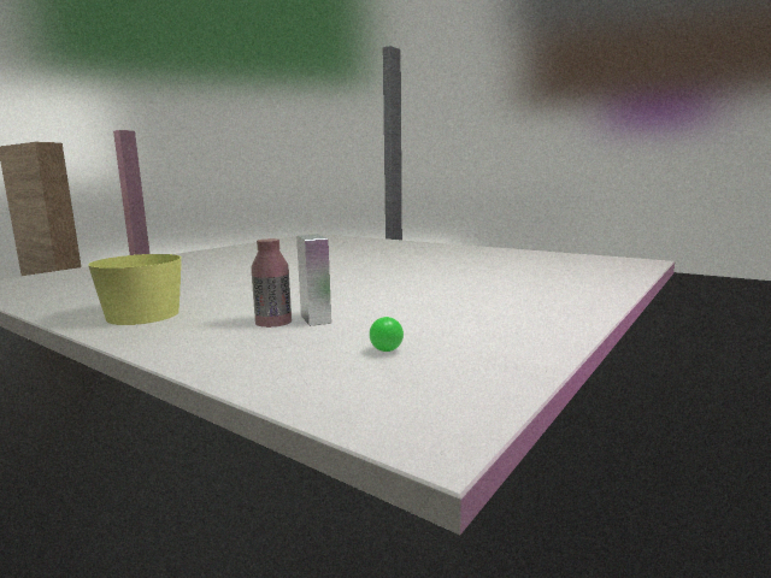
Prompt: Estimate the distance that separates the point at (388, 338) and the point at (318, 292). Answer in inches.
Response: 6.2 inches

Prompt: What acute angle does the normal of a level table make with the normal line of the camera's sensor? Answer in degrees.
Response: 77°

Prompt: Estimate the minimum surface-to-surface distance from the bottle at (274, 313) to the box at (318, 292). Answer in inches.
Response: 0.6 inches

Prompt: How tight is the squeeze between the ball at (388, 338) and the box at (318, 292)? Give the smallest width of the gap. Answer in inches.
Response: 4.5 inches

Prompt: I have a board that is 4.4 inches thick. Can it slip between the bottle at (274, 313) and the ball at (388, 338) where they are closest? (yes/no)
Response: yes

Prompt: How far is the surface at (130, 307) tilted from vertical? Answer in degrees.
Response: 9°

